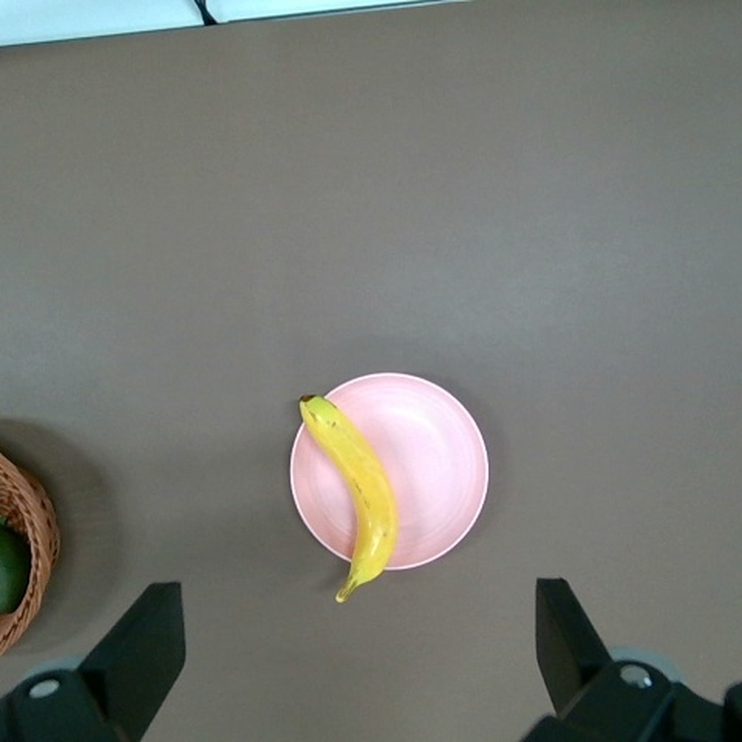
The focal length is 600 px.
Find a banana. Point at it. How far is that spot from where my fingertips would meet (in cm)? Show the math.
Where the fingertips would meet: at (360, 591), depth ≈ 16.4 cm
Banana: at (336, 433), depth ≈ 56.4 cm
Ahead = object depth − fingertip depth = 56.4 − 16.4 = 40.0 cm
Right of the fingertips ≈ -4.9 cm
Down from the fingertips ≈ -0.3 cm
Distance = √(ahead² + right² + down²) = √(40.0² + (-4.9)² + (-0.3)²) = 40.3 cm
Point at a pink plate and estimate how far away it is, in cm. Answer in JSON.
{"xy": [424, 436], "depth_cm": 61.4}
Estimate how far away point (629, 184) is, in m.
0.607
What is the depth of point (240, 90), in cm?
61.2
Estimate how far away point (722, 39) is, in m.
0.600
